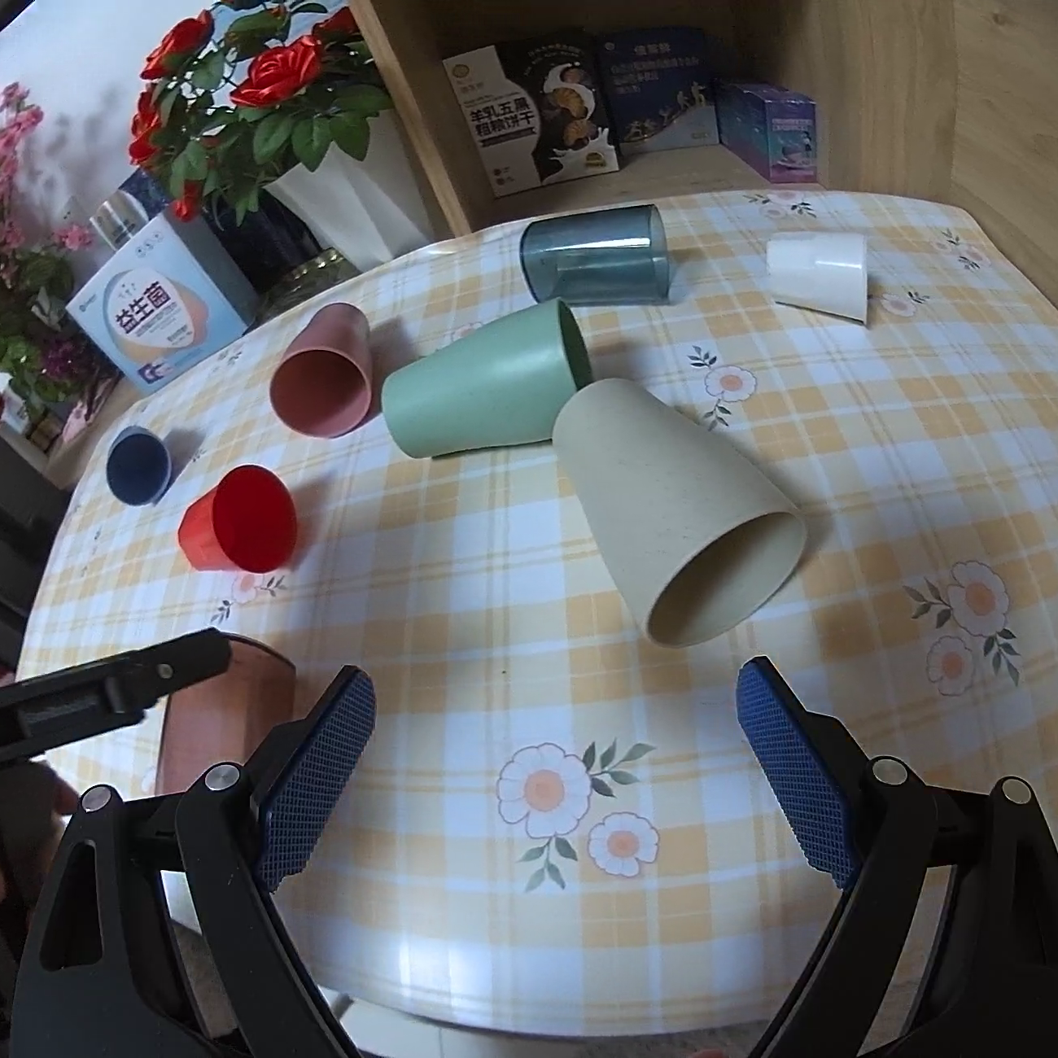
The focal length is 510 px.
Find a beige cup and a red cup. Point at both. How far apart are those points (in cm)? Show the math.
Beige cup: at (697, 538), depth: about 14.4 cm
Red cup: at (244, 523), depth: about 25.1 cm
Difference in the image plane: about 21.8 cm
Depth difference = 25.1 - 14.4 = 10.7 cm
Total distance = sqrt(difference in the image plane^2 + depth difference^2) = sqrt(21.8^2 + 10.7^2) = 24.3 cm
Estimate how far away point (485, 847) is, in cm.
17.2
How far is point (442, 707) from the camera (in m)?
0.21
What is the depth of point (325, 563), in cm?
26.6
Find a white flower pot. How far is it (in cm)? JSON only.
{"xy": [366, 211], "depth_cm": 38.2}
